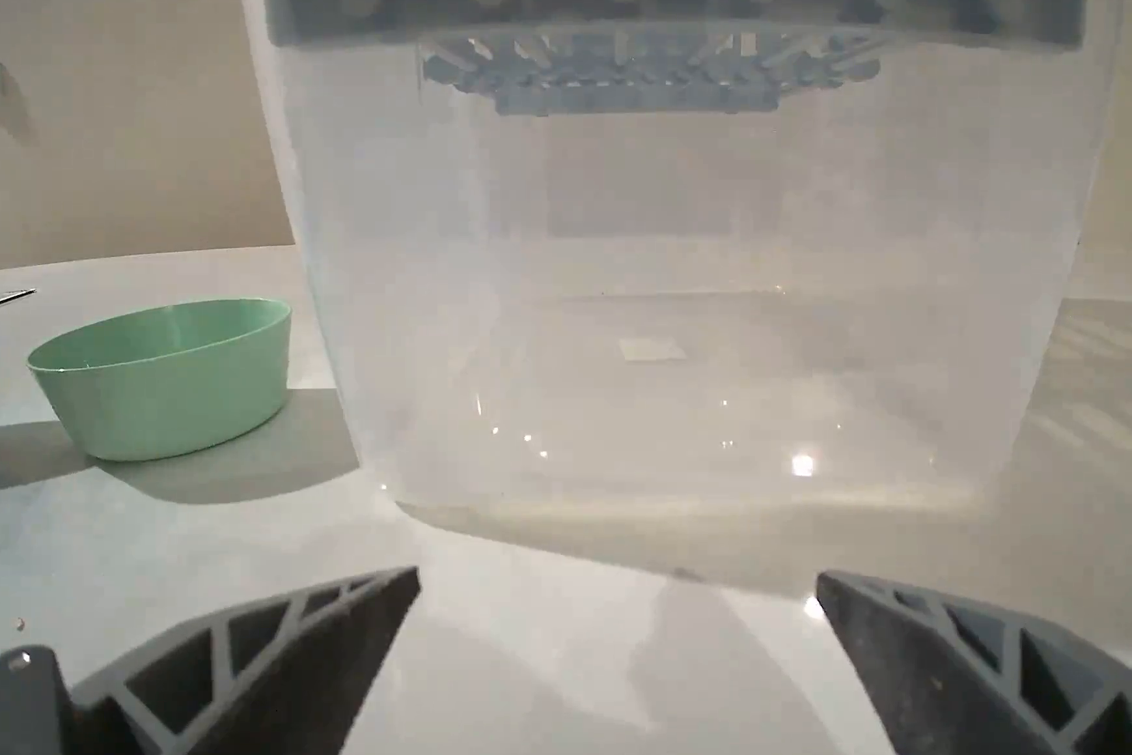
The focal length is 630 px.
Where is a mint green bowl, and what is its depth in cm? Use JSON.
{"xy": [175, 380], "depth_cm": 23.2}
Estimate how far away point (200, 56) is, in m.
1.05
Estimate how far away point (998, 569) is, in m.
0.18
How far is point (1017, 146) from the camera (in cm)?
16.3
